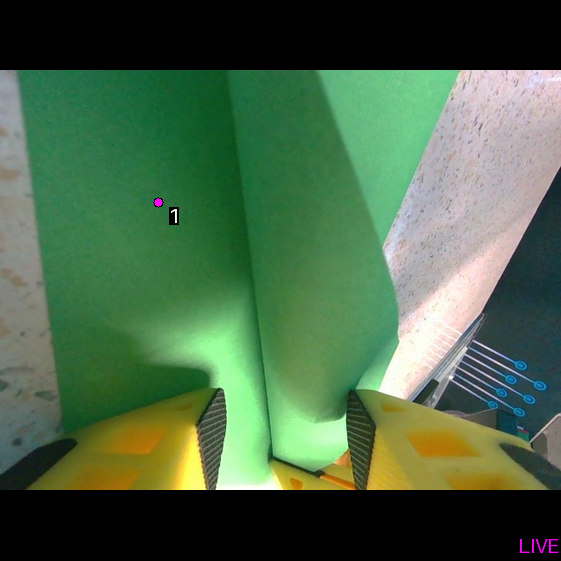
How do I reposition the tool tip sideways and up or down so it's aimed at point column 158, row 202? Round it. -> left 2 centimetres / up 6 centimetres
